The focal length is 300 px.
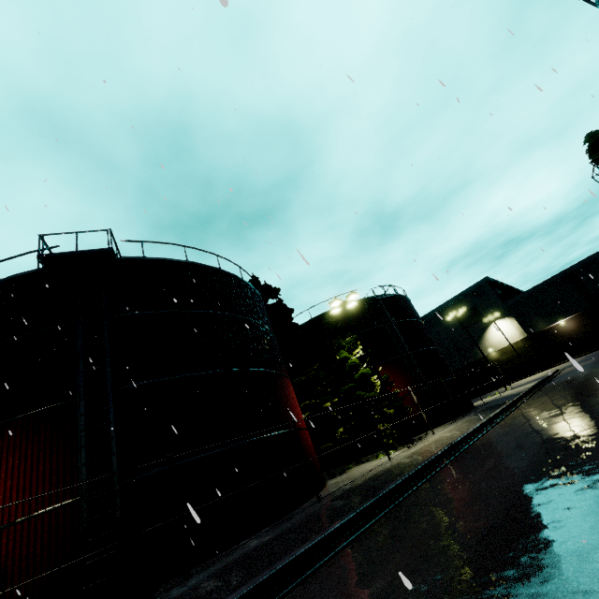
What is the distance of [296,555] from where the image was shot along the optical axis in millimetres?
5625

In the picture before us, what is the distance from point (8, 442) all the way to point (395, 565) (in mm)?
12107

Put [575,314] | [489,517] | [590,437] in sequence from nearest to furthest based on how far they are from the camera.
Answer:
[489,517], [590,437], [575,314]

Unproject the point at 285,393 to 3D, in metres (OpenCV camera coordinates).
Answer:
(-0.74, 5.13, 16.34)

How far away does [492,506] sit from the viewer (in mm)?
4980

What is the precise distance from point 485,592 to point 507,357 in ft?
177

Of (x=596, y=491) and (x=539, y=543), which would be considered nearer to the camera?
(x=539, y=543)

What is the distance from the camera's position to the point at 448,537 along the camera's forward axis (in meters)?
4.53

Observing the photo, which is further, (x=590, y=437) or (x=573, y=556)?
(x=590, y=437)

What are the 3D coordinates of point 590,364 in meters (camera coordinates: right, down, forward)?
(23.74, 5.31, 24.47)

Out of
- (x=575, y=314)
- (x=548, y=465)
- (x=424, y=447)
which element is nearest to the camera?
(x=548, y=465)

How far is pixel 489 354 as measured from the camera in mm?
48719

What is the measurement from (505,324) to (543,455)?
49.2 metres

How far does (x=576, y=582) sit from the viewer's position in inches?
105

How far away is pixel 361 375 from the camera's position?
68.8ft

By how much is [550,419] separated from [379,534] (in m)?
7.80

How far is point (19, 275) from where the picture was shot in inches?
499

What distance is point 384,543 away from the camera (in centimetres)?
533

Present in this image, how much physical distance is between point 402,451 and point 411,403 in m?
8.77

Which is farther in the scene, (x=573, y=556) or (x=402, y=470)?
(x=402, y=470)

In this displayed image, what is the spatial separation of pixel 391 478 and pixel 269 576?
7.73m

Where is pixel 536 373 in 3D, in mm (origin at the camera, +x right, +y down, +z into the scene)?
(34732, 10892, 43844)

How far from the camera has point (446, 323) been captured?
5388 cm
